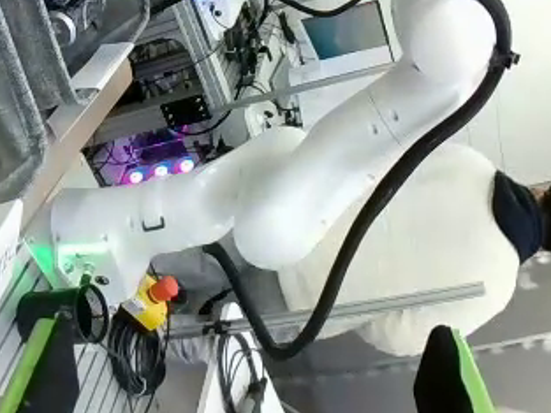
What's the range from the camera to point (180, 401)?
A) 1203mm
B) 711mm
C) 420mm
A
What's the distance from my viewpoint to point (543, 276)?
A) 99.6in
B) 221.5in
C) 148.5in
C
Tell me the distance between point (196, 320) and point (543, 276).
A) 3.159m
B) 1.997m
A
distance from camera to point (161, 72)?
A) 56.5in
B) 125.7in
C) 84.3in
C
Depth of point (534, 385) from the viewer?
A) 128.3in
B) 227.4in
A
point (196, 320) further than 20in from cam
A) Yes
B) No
A
